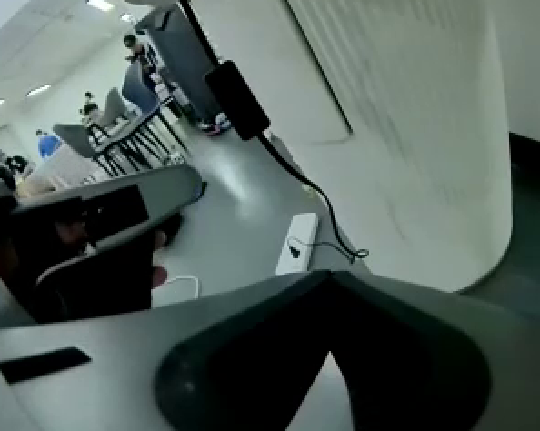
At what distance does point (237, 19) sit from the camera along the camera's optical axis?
9.31 inches

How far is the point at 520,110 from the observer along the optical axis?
1.512 feet

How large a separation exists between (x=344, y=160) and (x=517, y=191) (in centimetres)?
59.7

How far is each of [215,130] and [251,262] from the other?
55.63 inches

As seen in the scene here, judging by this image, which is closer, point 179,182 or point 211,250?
point 179,182

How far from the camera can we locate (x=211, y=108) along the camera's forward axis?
2.011 m

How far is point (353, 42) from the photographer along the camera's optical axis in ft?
0.679

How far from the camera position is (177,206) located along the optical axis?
162 mm

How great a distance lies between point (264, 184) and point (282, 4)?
107.3 cm

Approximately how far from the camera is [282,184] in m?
1.189

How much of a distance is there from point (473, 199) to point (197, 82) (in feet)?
6.567

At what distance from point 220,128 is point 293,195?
1.232 meters

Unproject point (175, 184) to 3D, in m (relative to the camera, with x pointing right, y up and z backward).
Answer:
(-0.055, 0.016, -0.161)

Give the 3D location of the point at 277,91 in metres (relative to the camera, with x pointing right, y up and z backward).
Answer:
(0.005, 0.137, -0.289)

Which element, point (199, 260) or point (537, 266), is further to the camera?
point (199, 260)

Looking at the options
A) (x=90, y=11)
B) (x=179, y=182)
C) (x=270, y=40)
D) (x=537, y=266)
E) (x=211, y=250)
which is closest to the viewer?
(x=179, y=182)

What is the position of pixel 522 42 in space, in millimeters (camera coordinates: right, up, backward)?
(511, 328, -335)

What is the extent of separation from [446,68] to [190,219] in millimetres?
1378

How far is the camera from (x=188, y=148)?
2275 mm

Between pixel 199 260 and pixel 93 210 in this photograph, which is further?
pixel 199 260

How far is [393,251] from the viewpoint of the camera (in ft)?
1.463

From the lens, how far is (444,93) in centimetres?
23.0

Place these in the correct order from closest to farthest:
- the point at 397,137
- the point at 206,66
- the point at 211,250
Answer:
the point at 397,137
the point at 211,250
the point at 206,66
